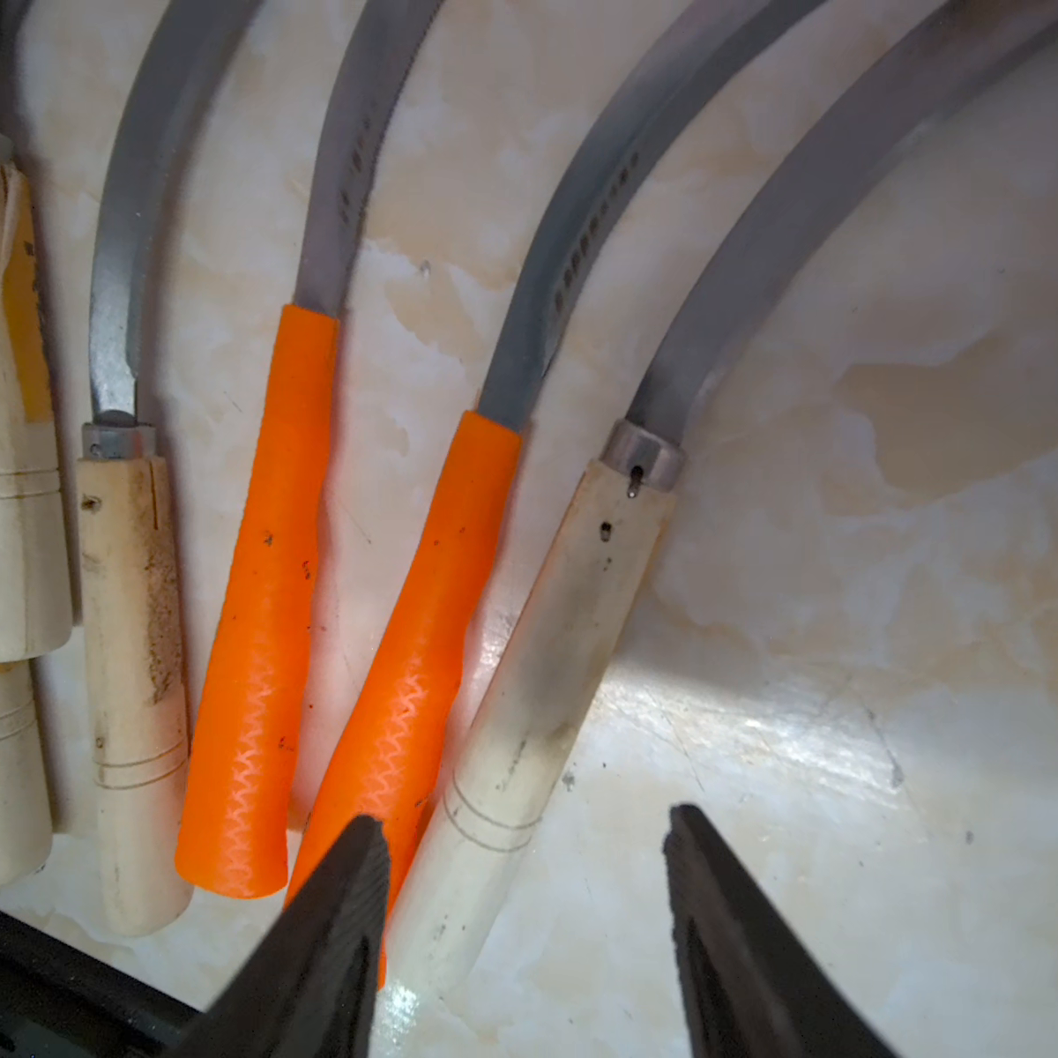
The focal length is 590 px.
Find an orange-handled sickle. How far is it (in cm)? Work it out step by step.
Pixel: (233, 846)
Endpoints: (228, 895), (291, 304)
Size in the image = √((291 − 228)² + (895 − 304)²) = 594 px
True size ≈ 14.7 cm
Distance = focal length × true size ÷ size in the image = 590 × 14.7 ÷ 594 = 14.6 cm
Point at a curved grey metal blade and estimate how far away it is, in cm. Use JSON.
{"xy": [973, 38], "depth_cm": 11.1}
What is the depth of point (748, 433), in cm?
13.1
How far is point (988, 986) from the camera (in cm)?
13.3
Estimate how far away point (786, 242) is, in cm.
12.4
